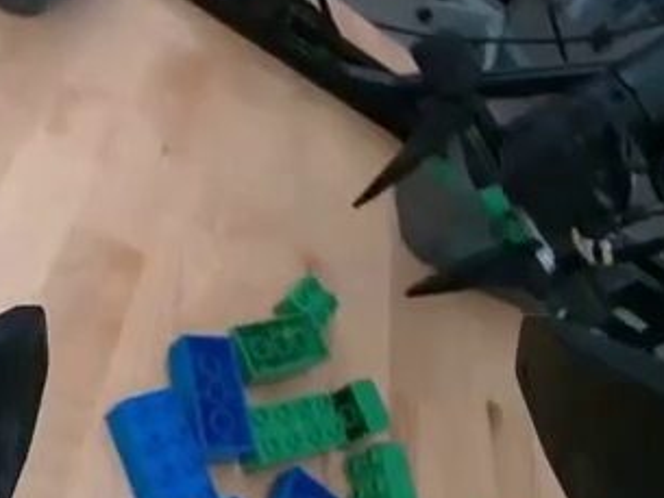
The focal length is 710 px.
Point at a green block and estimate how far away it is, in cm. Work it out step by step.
Position in the image: (279, 344)
Edges: (272, 318), (289, 374)
Size in the image = √((289 − 272)² + (374 − 318)²) = 59 px
Actual size ≈ 3.5 cm
Depth = focal length × actual size ÷ size in the image = 710 × 3.5 ÷ 59 = 42.1 cm
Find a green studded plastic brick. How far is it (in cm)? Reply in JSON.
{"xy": [377, 468], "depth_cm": 39.6}
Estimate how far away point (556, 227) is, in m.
0.374
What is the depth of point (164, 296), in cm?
41.2
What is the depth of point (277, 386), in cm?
41.8
